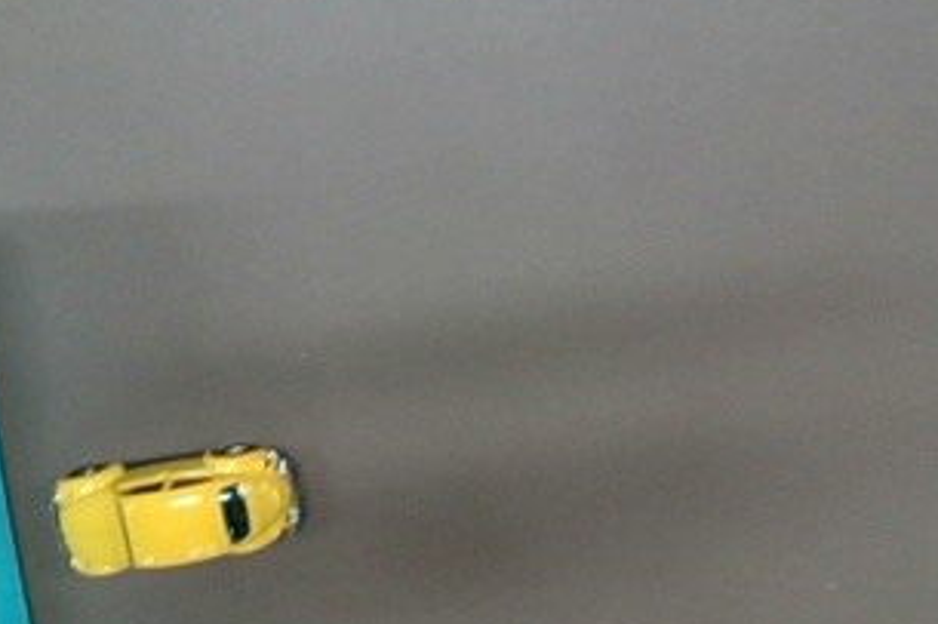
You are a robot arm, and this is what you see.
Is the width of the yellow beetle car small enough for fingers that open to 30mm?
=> No
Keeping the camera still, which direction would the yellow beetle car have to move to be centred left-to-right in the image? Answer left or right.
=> Right
